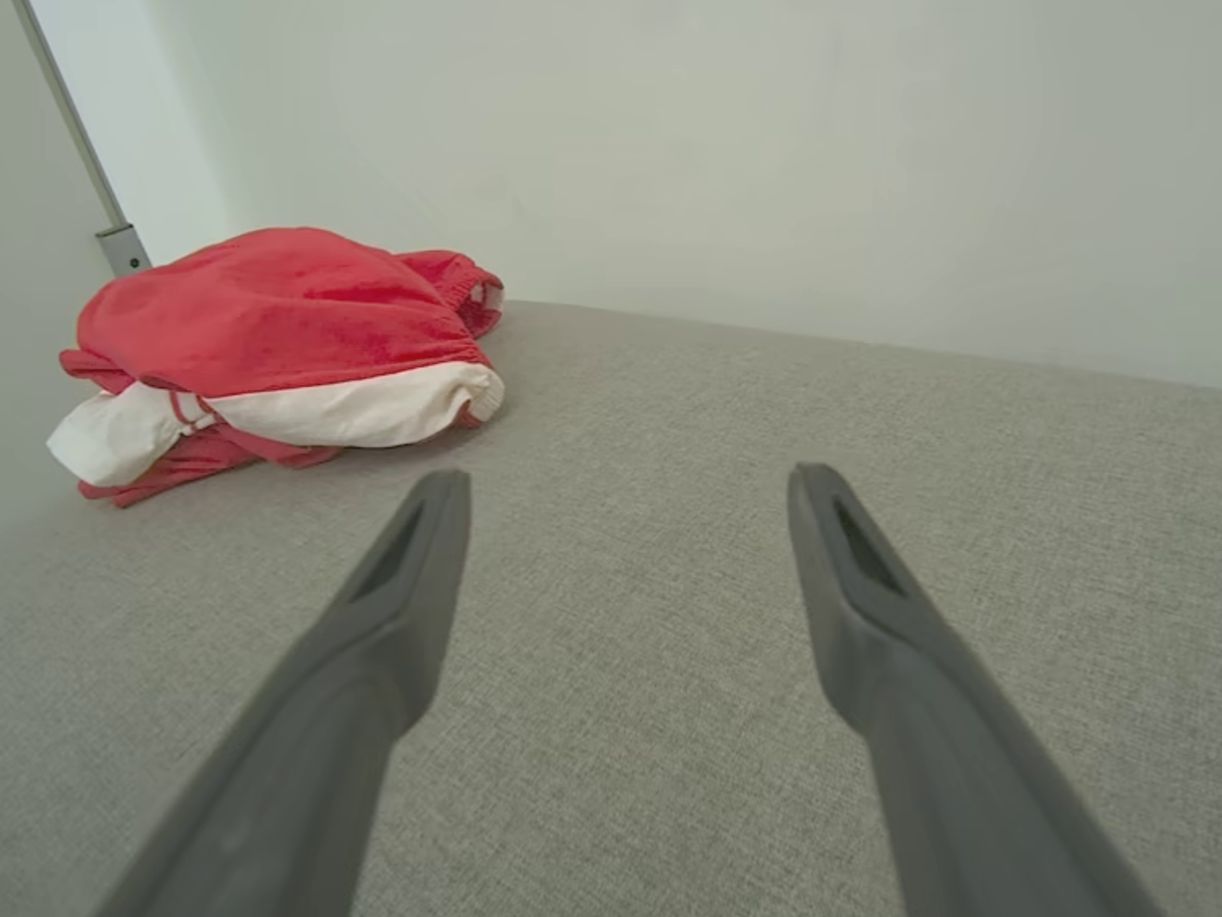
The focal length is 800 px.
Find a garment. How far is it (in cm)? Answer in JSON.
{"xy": [277, 350], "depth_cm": 34.7}
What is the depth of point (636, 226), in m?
0.68
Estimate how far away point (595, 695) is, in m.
0.23
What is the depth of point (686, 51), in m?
0.58
